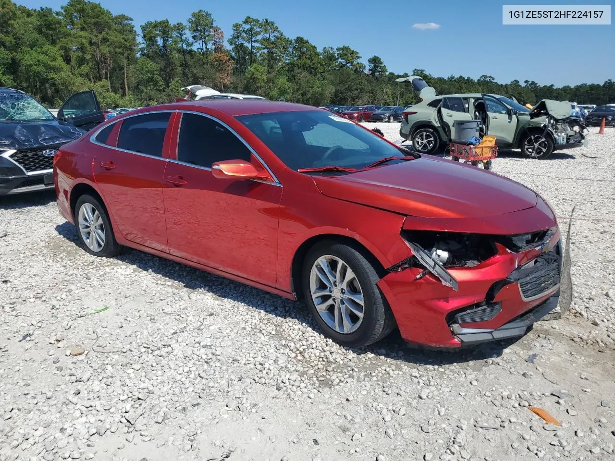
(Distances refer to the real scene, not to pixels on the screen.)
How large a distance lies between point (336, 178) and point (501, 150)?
13034 millimetres

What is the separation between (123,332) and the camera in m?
3.67

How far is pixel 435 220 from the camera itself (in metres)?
2.86

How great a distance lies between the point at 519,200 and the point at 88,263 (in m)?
4.25

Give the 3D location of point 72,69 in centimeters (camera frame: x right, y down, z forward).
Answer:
(-3178, -2183, 6462)

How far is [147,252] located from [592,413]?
384 cm

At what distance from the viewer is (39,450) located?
98.1 inches

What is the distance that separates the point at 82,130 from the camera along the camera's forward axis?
8742 millimetres

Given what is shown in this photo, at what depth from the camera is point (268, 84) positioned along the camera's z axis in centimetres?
7256

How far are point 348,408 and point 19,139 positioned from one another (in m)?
7.03

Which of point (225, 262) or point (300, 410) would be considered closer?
point (300, 410)

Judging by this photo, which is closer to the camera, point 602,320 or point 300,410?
point 300,410

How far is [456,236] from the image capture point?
2984mm

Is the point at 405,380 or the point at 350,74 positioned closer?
the point at 405,380

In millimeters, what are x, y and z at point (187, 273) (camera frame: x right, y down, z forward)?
(-1217, 435, 4824)

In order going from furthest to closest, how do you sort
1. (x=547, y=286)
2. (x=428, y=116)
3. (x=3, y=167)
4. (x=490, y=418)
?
(x=428, y=116), (x=3, y=167), (x=547, y=286), (x=490, y=418)

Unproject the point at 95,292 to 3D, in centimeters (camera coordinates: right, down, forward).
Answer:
(-195, 57, 440)

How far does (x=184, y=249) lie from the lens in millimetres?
4223

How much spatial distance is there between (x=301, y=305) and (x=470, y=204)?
1.73m

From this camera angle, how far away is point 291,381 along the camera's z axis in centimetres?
305

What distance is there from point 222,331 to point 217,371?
0.54m

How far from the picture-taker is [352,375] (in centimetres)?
309

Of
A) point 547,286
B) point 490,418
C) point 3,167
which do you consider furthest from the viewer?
point 3,167
